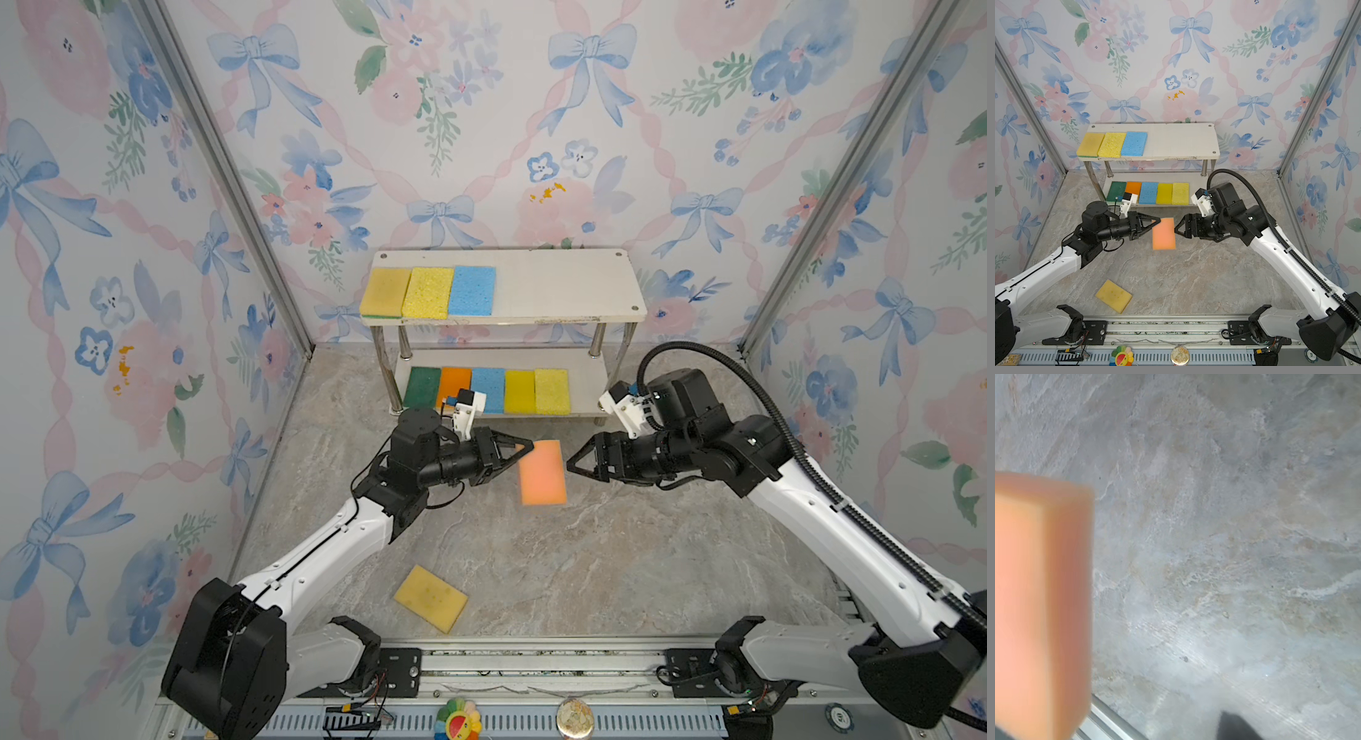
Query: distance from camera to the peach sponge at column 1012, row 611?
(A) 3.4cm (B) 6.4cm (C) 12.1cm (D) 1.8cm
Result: C
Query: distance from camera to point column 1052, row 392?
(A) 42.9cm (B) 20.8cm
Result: A
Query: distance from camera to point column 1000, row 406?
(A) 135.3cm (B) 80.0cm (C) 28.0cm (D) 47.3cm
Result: D
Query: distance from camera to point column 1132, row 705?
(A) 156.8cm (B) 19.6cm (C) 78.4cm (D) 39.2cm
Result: D
